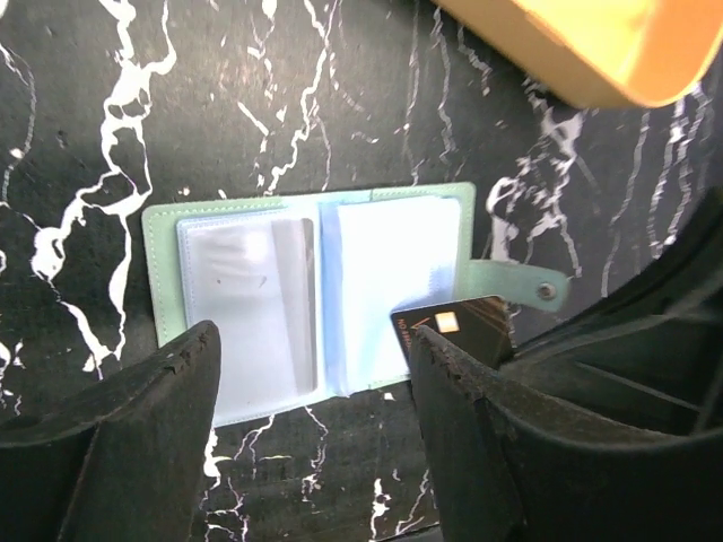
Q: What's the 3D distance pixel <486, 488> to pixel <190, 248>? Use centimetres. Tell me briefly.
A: It comes to 15.0 cm.
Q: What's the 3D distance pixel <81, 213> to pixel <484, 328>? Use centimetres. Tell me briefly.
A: It comes to 18.4 cm.
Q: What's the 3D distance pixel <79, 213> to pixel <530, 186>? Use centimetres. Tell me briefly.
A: It comes to 22.3 cm.
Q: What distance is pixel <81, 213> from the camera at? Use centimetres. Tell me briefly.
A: Its depth is about 18.1 cm.
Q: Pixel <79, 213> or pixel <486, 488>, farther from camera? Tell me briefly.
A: pixel <79, 213>
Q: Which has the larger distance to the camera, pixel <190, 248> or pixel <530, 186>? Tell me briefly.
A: Farther: pixel <530, 186>
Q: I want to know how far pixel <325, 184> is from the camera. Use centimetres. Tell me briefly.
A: The depth is 22.2 cm.
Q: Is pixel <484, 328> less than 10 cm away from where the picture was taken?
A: Nope
